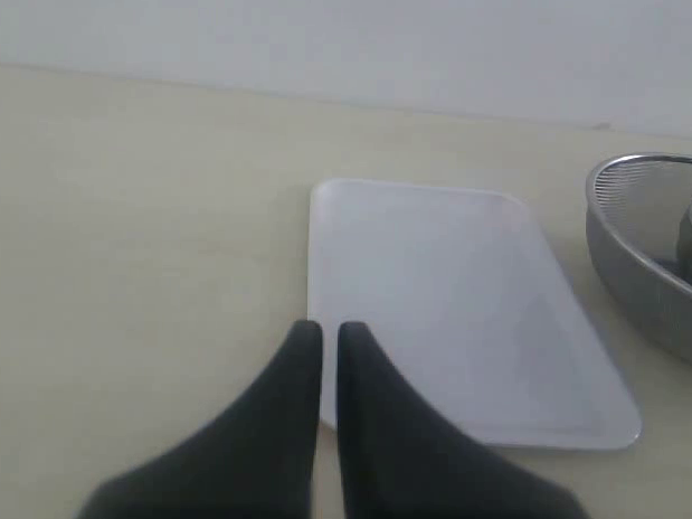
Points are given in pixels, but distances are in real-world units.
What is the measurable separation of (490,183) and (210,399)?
0.357 m

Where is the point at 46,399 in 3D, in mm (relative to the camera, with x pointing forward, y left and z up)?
(296, 158, -74)

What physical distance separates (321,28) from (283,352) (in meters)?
0.579

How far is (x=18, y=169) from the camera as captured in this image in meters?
0.463

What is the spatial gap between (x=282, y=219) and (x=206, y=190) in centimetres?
7.6

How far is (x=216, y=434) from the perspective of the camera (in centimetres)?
7.2

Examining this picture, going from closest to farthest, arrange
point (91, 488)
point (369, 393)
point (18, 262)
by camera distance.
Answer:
point (369, 393)
point (91, 488)
point (18, 262)

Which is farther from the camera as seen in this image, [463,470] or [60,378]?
[60,378]

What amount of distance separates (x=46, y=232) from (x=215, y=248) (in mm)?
122

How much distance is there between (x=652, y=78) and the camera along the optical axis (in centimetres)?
65.2

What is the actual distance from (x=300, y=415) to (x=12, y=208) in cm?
42.7

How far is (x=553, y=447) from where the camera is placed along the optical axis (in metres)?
0.312

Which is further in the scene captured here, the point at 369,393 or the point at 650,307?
the point at 650,307

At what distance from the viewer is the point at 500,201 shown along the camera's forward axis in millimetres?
517

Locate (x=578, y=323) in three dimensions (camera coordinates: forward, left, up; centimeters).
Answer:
(39.2, -16.2, -4.5)

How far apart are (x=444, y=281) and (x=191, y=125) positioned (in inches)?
12.63

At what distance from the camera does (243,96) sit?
0.647 metres

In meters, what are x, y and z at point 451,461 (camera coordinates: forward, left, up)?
(0.066, -0.012, -0.023)

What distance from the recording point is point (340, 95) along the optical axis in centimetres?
66.2

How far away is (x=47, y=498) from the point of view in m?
0.256

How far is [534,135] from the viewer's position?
660 mm

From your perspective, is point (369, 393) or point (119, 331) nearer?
point (369, 393)

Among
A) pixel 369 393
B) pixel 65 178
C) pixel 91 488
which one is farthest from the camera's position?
pixel 65 178
